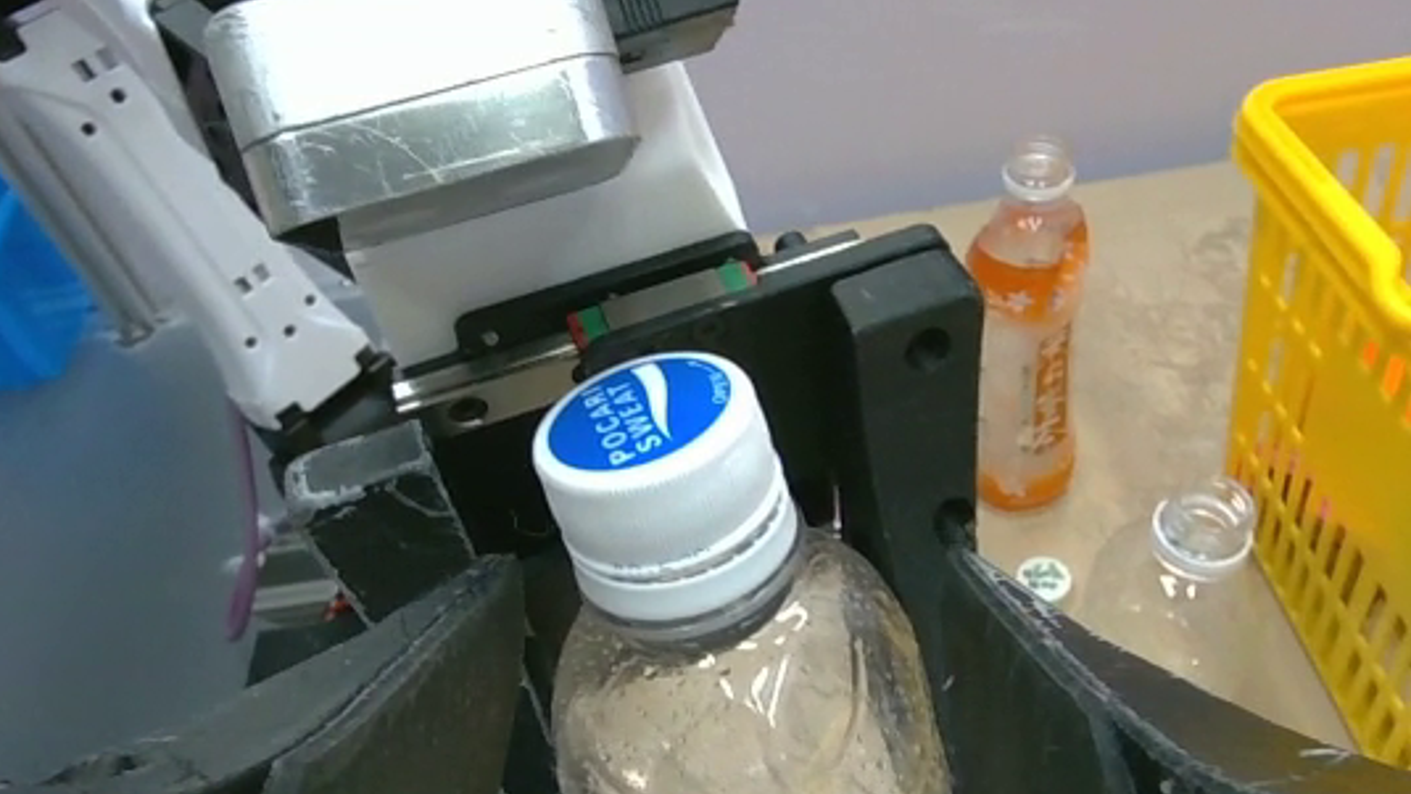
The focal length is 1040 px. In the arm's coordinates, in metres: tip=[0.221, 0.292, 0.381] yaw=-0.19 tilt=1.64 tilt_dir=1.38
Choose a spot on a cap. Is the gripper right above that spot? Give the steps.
Cap: pixel (658, 470)
Where the gripper would land: (726, 573)
Gap right in the picture ≈ -0.003 m
Gap up in the picture ≈ -0.011 m (as if seen from straight overhead; perspective puts the point's pixel above the landing spot)
Picture right, in the arm's axes = (cos(yaw), sin(yaw)) = (cos(-0.19), sin(-0.19)) = (0.982, -0.189)
Picture up, in the arm's axes = (-sin(yaw), cos(yaw)) = (0.189, 0.982)
Move = gap right · picture right + gap up · picture up = -0.003 · (0.982, -0.189) + (-0.011) · (0.189, 0.982) = (-0.005, -0.010) m
Target = tip + move = (0.221, 0.292) + (-0.005, -0.010) = (0.216, 0.282) m
Length of the move = √((-0.005)² + (-0.010)²) = 0.011 m
Lined up (within 0.02 m)? 0.011 < 0.02, so yes
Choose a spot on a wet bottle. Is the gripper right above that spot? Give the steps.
Wet bottle: pixel (752, 776)
Where the gripper would land: (726, 573)
Gap right in the picture ≈ 0.003 m
Gap up in the picture ≈ -0.028 m
Picture right, in the arm's axes = (cos(yaw), sin(yaw)) = (cos(-0.19), sin(-0.19)) = (0.982, -0.189)
Picture up, in the arm's axes = (-sin(yaw), cos(yaw)) = (0.189, 0.982)
Move = gap right · picture right + gap up · picture up = 0.003 · (0.982, -0.189) + (-0.028) · (0.189, 0.982) = (-0.002, -0.028) m
Target = tip + move = (0.221, 0.292) + (-0.002, -0.028) = (0.219, 0.264) m
Length of the move = √((-0.002)² + (-0.028)²) = 0.028 m
Lined up (within 0.02 m)? 0.028 ≥ 0.02, so no
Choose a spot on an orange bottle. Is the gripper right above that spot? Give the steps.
Orange bottle: pixel (1027, 259)
Where the gripper would land: (726, 573)
Gap right in the picture ≈ 0.110 m
Gap up in the picture ≈ 0.298 m
Picture right, in the arm's axes = (cos(yaw), sin(yaw)) = (cos(-0.19), sin(-0.19)) = (0.982, -0.189)
Picture up, in the arm's axes = (-sin(yaw), cos(yaw)) = (0.189, 0.982)
Move = gap right · picture right + gap up · picture up = 0.110 · (0.982, -0.189) + 0.298 · (0.189, 0.982) = (0.164, 0.272) m
Target = tip + move = (0.221, 0.292) + (0.164, 0.272) = (0.385, 0.564) m
Length of the move = √(0.164² + 0.272²) = 0.318 m
Lined up (within 0.02 m)? 0.318 ≥ 0.02, so no
